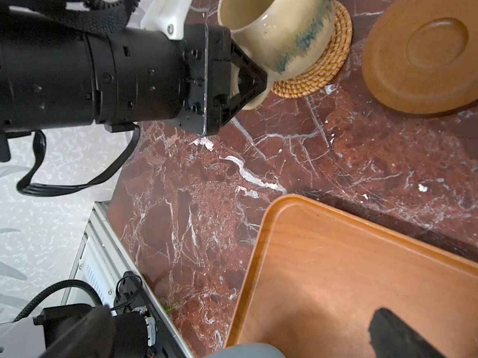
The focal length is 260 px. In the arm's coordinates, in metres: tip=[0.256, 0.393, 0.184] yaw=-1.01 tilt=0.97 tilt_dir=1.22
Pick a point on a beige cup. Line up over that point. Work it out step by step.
Beige cup: at (281, 15)
Spot straight below the gripper: (369, 274)
Offset right in the picture ≈ -0.016 m
Offset up in the picture ≈ 0.189 m
Picture right, in the arm's axes = (cos(yaw), sin(yaw)) = (cos(-1.01), sin(-1.01)) = (0.532, -0.847)
Picture up, in the arm's axes = (-sin(yaw), cos(yaw)) = (0.847, 0.532)
Move = offset right × picture right + offset up × picture up = -0.016 × (0.532, -0.847) + 0.189 × (0.847, 0.532) = (0.152, 0.114) m
New position = tip + move = (0.256, 0.393) + (0.152, 0.114) = (0.408, 0.507) m
Distance to move = √(0.152² + 0.114²) = 0.190 m
Lined up already (within 0.02 m)? 0.190 ≥ 0.02, so no
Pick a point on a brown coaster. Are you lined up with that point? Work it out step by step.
Brown coaster: at (449, 39)
Spot straight below the gripper: (369, 274)
Offset right in the picture ≈ 0.082 m
Offset up in the picture ≈ 0.170 m
Picture right, in the arm's axes = (cos(yaw), sin(yaw)) = (cos(-1.01), sin(-1.01)) = (0.532, -0.847)
Picture up, in the arm's axes = (-sin(yaw), cos(yaw)) = (0.847, 0.532)
Move = offset right × picture right + offset up × picture up = 0.082 × (0.532, -0.847) + 0.170 × (0.847, 0.532) = (0.188, 0.021) m
New position = tip + move = (0.256, 0.393) + (0.188, 0.021) = (0.444, 0.414) m
Distance to move = √(0.188² + 0.021²) = 0.189 m
Lined up (within 0.02 m)? 0.189 ≥ 0.02, so no
